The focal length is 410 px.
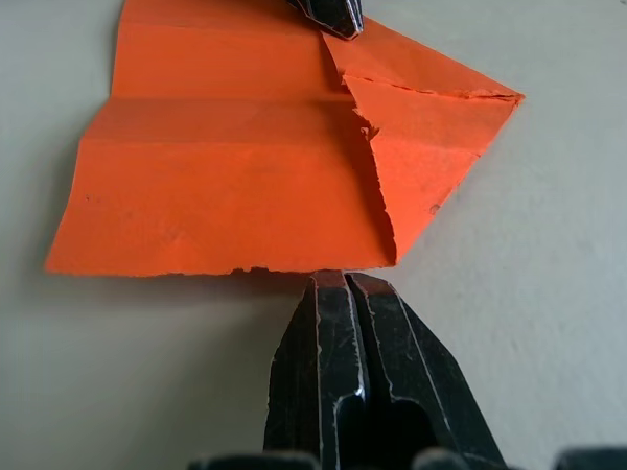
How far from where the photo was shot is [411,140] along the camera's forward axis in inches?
4.62

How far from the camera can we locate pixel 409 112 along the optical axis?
0.406 ft

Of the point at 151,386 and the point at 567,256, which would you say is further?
the point at 567,256

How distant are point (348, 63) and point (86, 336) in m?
0.124

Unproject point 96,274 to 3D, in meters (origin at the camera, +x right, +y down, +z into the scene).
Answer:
(-0.052, 0.009, 0.097)

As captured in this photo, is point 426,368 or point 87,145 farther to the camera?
point 87,145

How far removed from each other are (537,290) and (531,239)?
1.6 centimetres

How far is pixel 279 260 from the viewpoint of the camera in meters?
0.104

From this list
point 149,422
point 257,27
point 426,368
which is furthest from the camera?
point 257,27

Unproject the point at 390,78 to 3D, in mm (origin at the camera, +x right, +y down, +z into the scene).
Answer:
(28, -58, 149)

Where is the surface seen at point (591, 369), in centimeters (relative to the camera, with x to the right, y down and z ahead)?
(7.0, 3.4, 10.1)

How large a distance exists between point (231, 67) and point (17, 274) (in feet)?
0.320

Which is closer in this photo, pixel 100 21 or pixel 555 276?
pixel 555 276

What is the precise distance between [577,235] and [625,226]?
1.7 cm

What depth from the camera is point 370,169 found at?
110mm

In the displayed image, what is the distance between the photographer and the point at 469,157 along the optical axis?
124 millimetres

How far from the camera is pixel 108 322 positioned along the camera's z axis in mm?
97

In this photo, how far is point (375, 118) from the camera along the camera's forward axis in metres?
0.117

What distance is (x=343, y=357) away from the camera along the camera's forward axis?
0.207ft

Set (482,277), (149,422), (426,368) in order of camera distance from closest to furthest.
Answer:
(426,368)
(149,422)
(482,277)

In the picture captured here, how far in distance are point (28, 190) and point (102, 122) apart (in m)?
0.033

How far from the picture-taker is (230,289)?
0.106 meters

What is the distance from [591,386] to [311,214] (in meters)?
0.082
